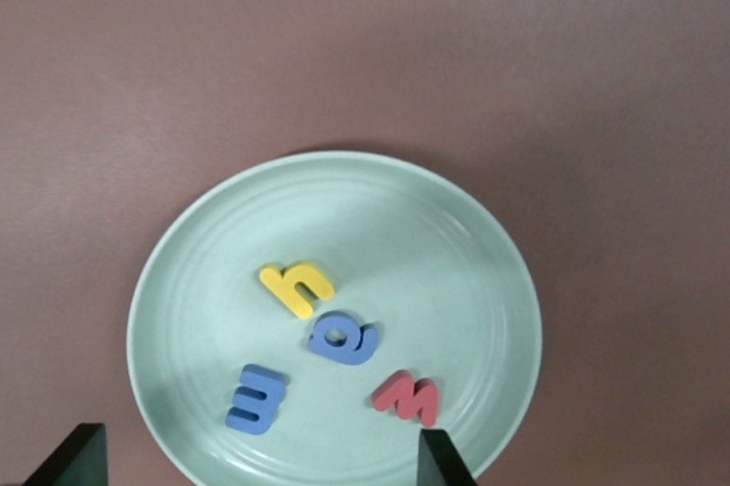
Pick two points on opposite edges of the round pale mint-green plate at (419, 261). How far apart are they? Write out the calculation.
Real span ≈ 19.7 cm
Edges: (161, 447), (504, 231)
Span in pixels = sqrt((504 - 161)^2 + (447 - 231)^2) = 405 px
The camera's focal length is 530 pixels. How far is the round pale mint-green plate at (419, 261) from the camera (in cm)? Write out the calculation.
Depth = focal length * real span / span in pixels = 530 * 19.7 / 405 = 25.8 cm
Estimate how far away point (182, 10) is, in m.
0.240
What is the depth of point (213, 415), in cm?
28.7
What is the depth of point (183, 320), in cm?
27.2
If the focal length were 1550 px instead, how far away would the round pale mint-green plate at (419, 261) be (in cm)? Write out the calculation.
Depth = focal length * real span / span in pixels = 1550 * 19.7 / 405 = 75.4 cm
